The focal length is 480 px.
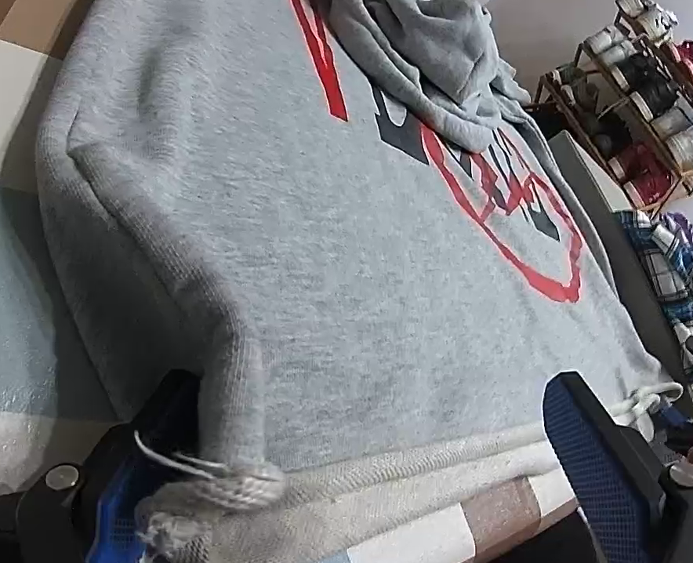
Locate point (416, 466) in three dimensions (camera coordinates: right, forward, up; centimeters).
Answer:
(2.2, 14.6, -5.9)

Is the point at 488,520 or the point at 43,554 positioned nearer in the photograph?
the point at 43,554

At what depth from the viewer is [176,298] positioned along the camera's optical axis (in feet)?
0.338

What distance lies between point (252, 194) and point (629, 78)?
4.938 feet

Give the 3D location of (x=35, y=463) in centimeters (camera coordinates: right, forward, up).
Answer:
(-7.0, 8.7, -4.1)

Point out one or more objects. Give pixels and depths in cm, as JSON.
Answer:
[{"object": "grey sweatshirt", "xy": [295, 217], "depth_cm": 18.1}, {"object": "shoe rack", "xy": [647, 107], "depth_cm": 118.6}]

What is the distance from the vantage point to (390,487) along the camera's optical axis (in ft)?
0.441

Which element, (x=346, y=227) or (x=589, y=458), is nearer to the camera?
(x=589, y=458)

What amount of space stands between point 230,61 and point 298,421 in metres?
0.158

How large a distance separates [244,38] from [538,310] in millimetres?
240

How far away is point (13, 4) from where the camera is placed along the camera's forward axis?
131mm

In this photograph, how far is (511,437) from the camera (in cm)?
19.4

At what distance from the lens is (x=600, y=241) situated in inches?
18.48

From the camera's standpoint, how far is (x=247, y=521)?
99 millimetres

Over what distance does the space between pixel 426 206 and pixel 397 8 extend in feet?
0.514

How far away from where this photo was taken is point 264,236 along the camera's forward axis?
0.165 meters

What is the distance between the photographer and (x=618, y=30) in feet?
4.192
